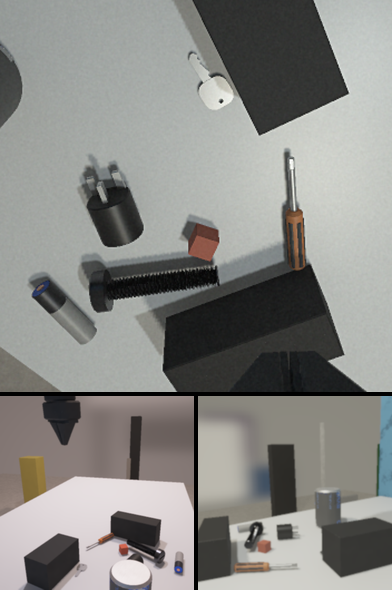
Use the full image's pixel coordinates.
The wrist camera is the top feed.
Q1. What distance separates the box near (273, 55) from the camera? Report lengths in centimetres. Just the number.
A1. 34.3

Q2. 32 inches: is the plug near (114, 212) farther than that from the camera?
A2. No.

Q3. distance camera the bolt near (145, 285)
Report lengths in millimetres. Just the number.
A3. 490

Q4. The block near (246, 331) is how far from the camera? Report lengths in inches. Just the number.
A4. 18.5

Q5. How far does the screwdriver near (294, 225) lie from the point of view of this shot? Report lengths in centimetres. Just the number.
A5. 47.0

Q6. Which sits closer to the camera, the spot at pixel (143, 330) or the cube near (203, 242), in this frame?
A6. cube near (203, 242)

